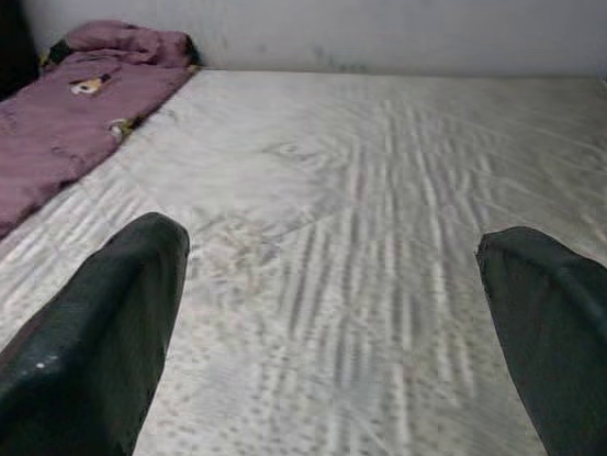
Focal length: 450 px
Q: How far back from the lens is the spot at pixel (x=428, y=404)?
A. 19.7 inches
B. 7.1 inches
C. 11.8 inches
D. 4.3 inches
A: A.
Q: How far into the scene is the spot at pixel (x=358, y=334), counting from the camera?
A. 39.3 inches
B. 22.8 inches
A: B.
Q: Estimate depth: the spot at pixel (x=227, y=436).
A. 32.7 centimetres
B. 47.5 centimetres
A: B.
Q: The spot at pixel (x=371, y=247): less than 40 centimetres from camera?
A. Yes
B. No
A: B.
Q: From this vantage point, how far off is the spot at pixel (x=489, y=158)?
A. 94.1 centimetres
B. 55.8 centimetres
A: A.
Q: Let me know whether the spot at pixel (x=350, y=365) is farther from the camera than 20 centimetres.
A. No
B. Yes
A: B.
